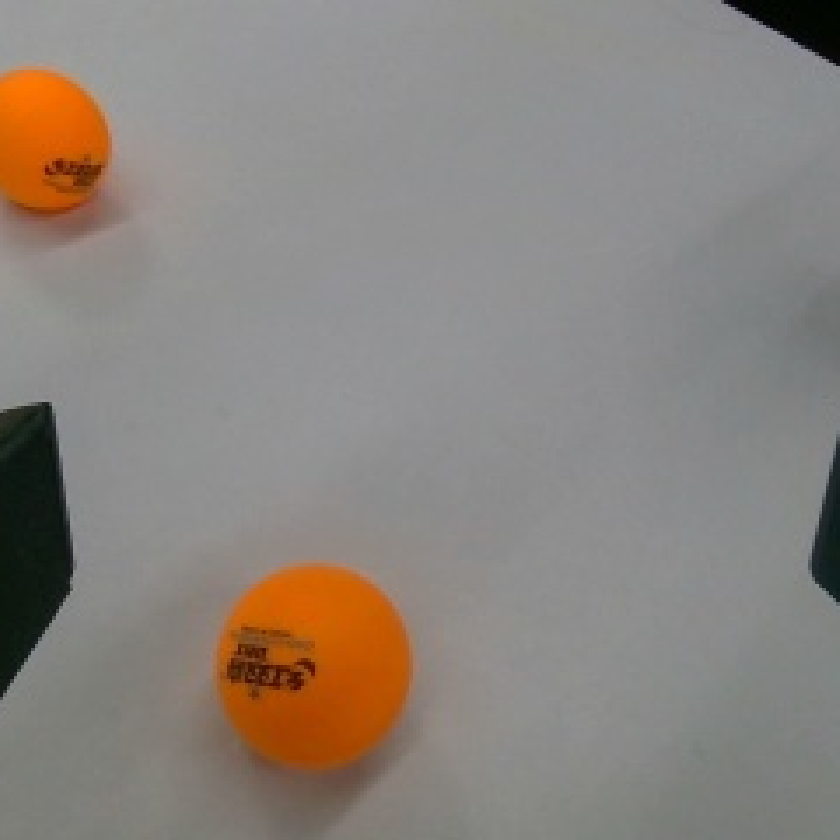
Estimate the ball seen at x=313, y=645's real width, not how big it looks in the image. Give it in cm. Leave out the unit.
3.7
